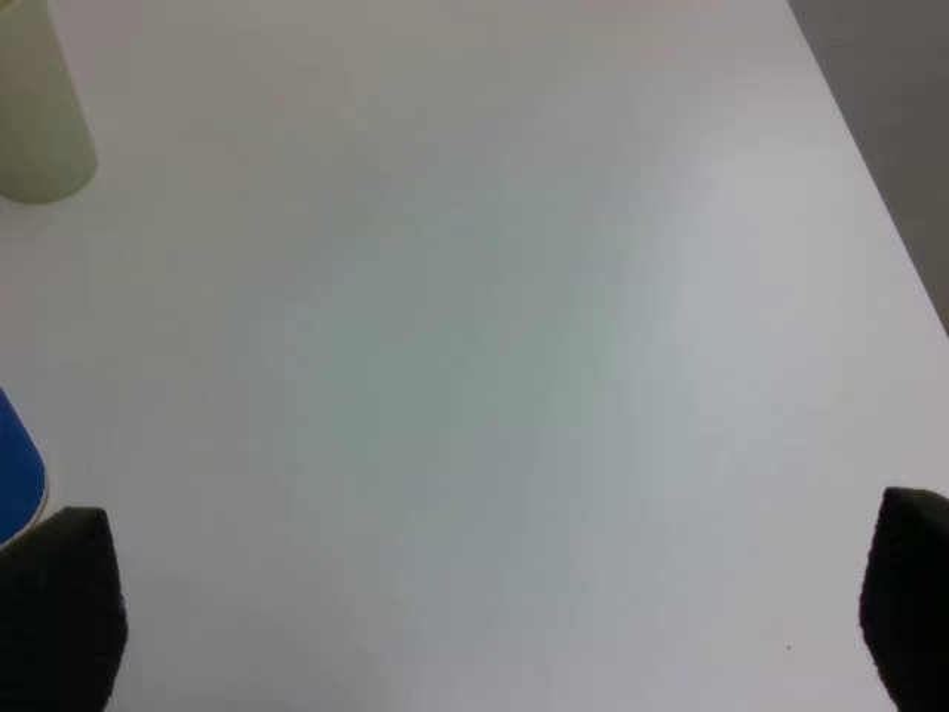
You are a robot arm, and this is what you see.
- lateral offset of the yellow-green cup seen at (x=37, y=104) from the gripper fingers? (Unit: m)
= 0.195 to the left
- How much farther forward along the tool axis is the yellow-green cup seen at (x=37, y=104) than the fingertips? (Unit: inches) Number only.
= 12.4
